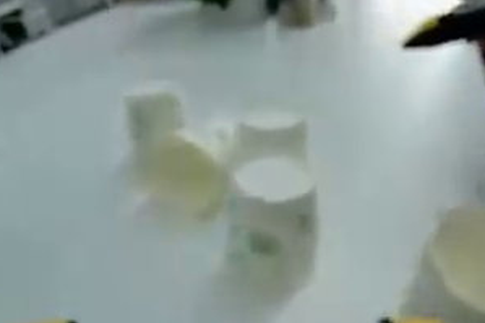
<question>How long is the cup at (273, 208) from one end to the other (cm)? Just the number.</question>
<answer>8.2</answer>
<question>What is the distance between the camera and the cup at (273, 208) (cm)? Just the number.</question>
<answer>19.7</answer>
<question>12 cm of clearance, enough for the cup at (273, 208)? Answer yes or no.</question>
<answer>yes</answer>
